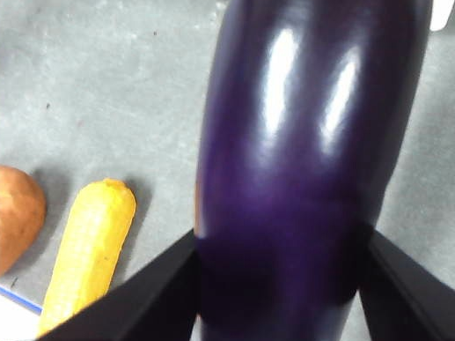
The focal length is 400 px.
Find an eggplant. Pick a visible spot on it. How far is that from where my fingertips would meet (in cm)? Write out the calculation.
Where the fingertips would meet: at (282, 235), depth ≈ 12.3 cm
Eggplant: at (321, 43), depth ≈ 7.3 cm
Ahead = object depth - fingertip depth = 7.3 - 12.3 = -5.0 cm
Right of the fingertips ≈ 0.7 cm
Down from the fingertips ≈ -4.7 cm
Straight-line distance = sqrt(ahead^2 + right^2 + down^2) = sqrt((-5.0)^2 + 0.7^2 + (-4.7)^2) = 6.9 cm
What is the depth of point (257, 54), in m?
0.08
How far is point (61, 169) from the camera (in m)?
0.35
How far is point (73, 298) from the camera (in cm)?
26.6
